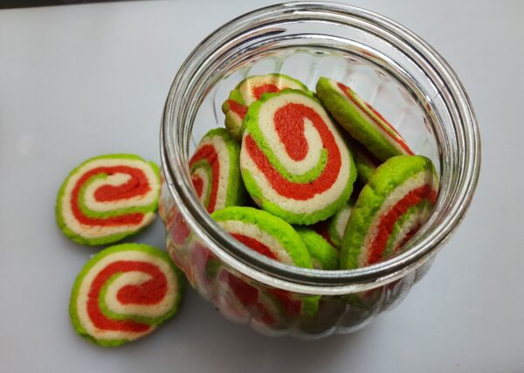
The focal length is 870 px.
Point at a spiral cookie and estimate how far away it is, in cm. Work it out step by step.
Location: (294, 158)
Opposite edges: (266, 93), (322, 219)
Size in pixels = sqrt((322 - 266)^2 + (219 - 93)^2) = 138 px
Physical size: about 4.9 cm
Depth = focal length * physical size / size in pixels = 870 * 4.9 / 138 = 30.9 cm
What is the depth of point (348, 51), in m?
0.346
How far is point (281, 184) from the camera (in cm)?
30.4
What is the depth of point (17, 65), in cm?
39.8
